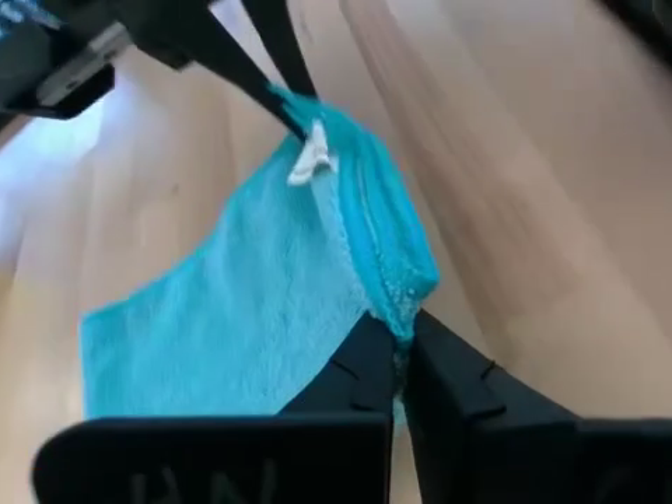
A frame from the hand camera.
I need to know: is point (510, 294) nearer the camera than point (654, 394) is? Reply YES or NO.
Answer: NO
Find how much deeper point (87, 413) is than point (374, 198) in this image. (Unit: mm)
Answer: 92
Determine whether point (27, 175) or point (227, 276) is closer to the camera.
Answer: point (227, 276)
